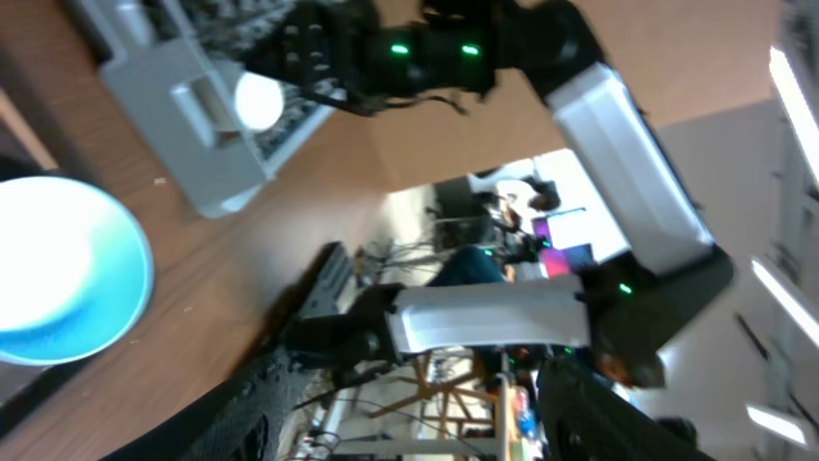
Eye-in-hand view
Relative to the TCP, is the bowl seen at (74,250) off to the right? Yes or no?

No

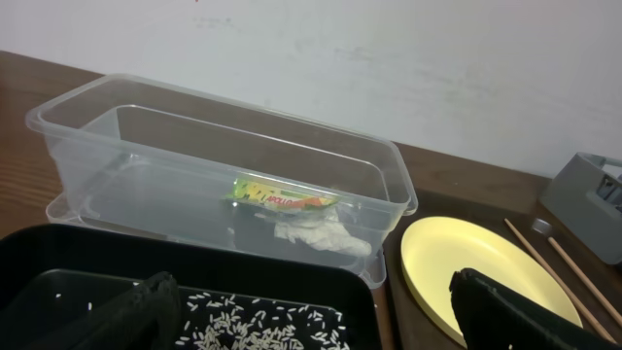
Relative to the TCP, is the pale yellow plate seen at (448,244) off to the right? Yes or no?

Yes

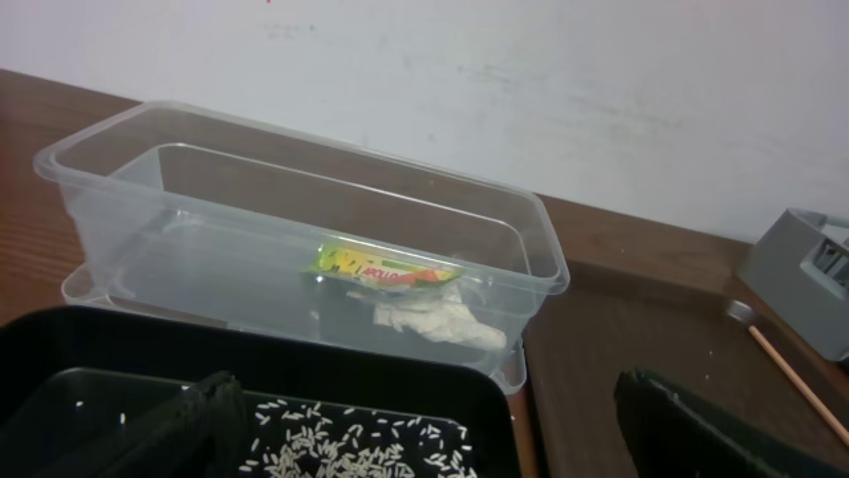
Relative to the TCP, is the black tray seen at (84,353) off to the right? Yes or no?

No

